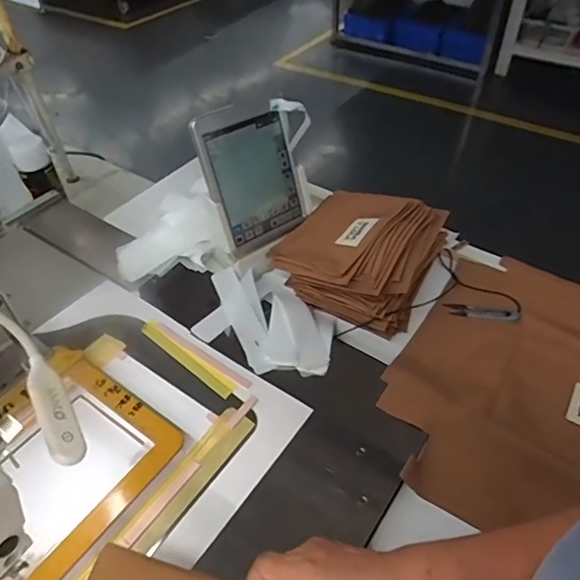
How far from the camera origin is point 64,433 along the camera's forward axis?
41.8 centimetres

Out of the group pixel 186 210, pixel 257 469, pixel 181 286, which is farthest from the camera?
pixel 186 210

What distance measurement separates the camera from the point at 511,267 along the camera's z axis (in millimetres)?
758

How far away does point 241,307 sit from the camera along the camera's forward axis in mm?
709

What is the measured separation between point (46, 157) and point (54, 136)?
0.498ft

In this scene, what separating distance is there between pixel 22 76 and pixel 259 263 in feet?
2.093

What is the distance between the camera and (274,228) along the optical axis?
2.515ft

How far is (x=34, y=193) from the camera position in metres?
0.945

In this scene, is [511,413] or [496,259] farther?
[496,259]

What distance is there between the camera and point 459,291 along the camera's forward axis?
748 mm

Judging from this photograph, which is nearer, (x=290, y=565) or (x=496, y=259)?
(x=290, y=565)

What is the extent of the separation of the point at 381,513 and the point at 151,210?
0.606 meters

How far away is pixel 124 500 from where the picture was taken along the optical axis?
0.516 metres

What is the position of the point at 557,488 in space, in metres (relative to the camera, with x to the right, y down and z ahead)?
(0.287, 0.213, 0.534)

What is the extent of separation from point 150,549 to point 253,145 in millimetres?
518

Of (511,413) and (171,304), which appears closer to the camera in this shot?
(511,413)

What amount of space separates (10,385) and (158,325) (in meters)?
0.190

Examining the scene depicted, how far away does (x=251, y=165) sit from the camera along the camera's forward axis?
72.2cm

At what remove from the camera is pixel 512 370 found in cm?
63.7

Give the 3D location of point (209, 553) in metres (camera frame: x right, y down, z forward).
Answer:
(-0.084, 0.273, 0.518)

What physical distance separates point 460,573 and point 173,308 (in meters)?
0.483

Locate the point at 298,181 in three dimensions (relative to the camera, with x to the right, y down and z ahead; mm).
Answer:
(13, -167, 765)

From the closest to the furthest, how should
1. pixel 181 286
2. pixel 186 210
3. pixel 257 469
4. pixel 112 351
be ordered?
pixel 257 469, pixel 112 351, pixel 181 286, pixel 186 210
